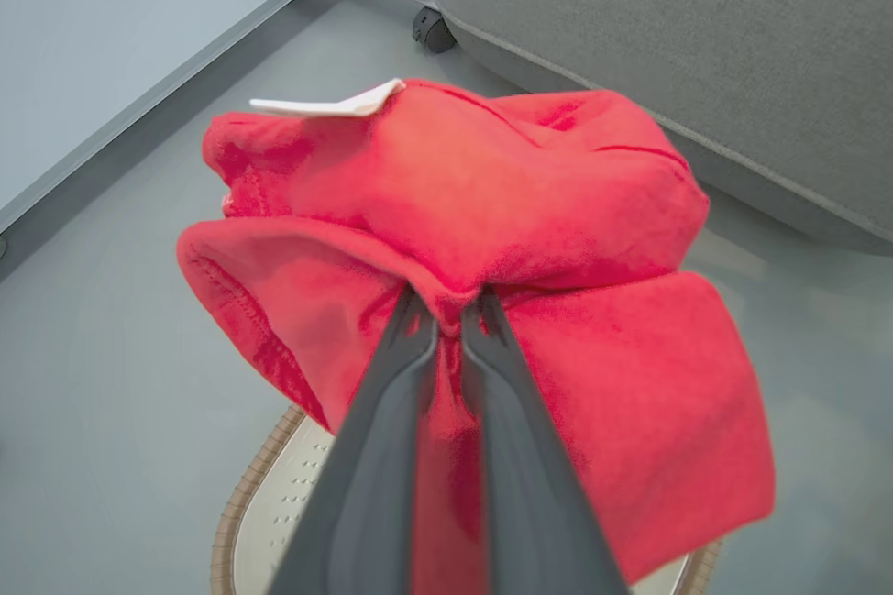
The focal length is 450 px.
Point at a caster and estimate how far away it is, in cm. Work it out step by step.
Pixel: (432, 29)
Opposite edges: (419, 12), (442, 53)
Size in the image = √((442 - 419)² + (53 - 12)²) = 47 px
Real size ≈ 6.5 cm
Distance from the camera = focal length · real size / size in the image = 450 · 6.5 / 47 = 62.2 cm
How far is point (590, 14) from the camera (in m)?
0.377
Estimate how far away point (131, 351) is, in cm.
47.6
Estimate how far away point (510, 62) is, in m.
0.494
